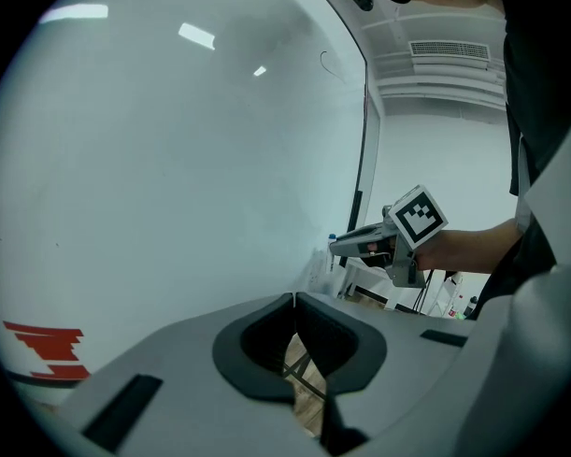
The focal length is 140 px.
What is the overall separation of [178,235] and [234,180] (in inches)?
3.13

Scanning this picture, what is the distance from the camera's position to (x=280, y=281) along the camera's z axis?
0.814 ft

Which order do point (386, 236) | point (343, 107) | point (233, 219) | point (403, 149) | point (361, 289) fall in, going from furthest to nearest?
point (361, 289), point (403, 149), point (343, 107), point (386, 236), point (233, 219)

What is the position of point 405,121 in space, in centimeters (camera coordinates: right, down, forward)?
(150.5, -136.0, 118.2)

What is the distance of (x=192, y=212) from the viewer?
0.12 m

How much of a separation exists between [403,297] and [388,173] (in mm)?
1616

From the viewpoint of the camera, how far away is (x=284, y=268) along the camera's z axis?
247 mm

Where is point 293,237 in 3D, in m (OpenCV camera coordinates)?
(0.015, 0.016, 0.244)

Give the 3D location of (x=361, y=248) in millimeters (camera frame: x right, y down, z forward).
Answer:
(129, 34, 221)

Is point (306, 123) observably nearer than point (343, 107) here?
Yes

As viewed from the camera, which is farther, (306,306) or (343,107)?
(343,107)

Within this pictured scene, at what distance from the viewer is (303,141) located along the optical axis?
0.20m

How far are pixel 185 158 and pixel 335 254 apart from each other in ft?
0.86

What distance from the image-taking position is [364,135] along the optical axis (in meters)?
0.38

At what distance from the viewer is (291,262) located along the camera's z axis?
25.6 centimetres

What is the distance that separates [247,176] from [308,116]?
154 mm

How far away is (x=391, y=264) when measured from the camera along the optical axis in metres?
0.20

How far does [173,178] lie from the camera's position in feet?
0.34

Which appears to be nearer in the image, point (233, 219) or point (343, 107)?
point (233, 219)

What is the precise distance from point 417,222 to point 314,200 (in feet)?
0.57

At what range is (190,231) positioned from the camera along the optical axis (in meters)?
0.13

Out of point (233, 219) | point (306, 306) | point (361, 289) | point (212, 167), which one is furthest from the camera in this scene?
point (361, 289)

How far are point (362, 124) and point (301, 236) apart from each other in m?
0.42
